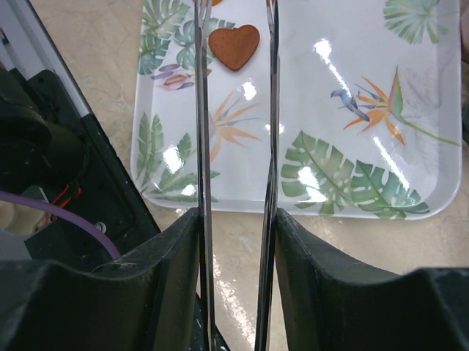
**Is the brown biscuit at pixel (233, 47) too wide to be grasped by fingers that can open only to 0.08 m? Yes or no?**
no

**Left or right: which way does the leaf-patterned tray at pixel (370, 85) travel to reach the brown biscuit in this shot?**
left

